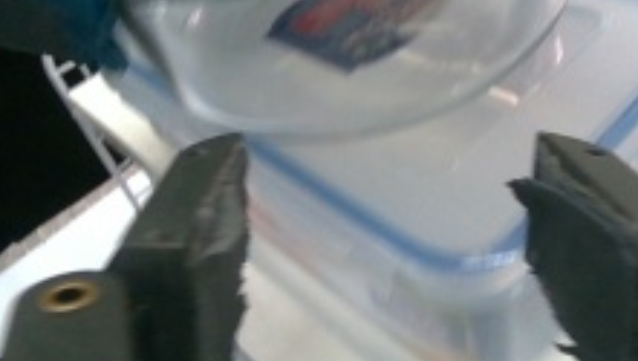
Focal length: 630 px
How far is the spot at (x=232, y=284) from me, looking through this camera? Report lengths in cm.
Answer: 8.9cm
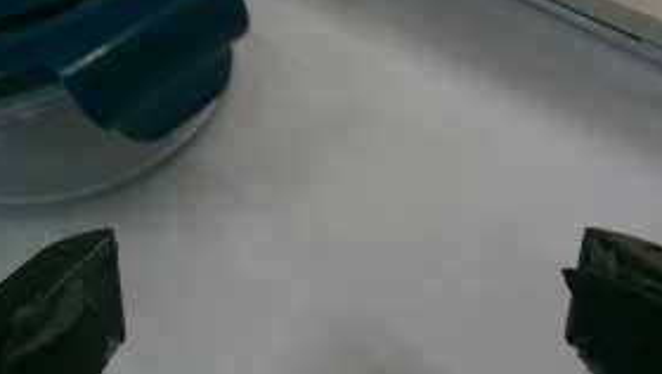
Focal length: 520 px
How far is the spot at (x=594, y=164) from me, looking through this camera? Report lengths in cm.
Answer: 18.0cm
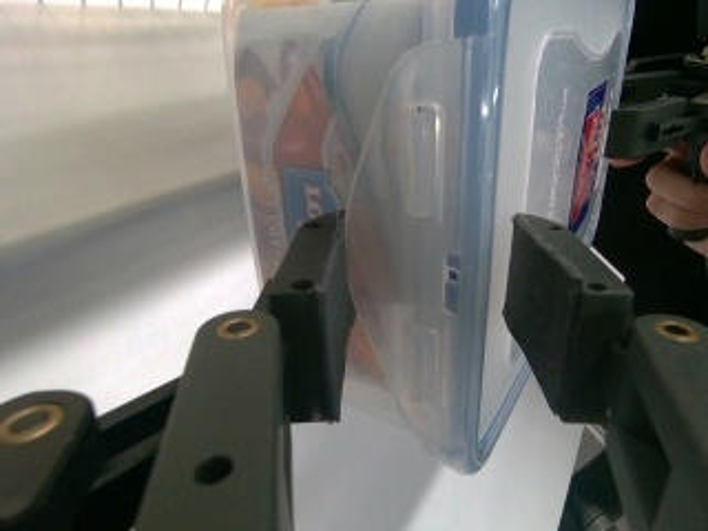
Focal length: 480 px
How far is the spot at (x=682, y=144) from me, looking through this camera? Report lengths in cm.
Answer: 26.6cm
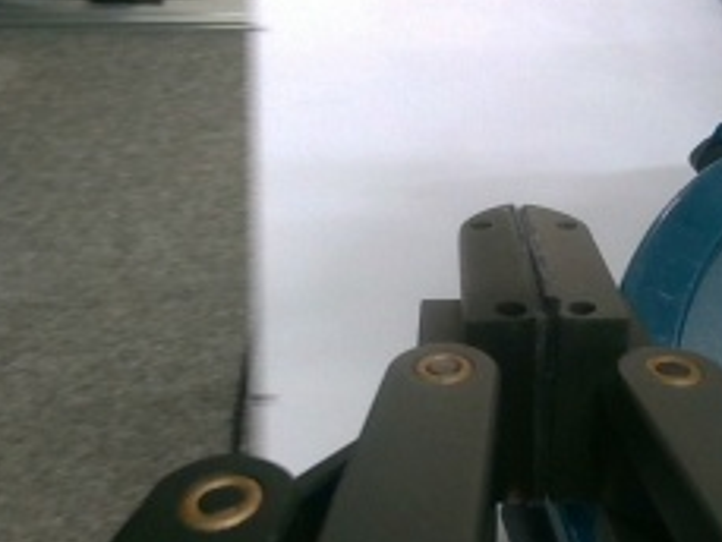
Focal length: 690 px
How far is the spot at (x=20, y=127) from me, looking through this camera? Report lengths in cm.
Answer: 101.4cm
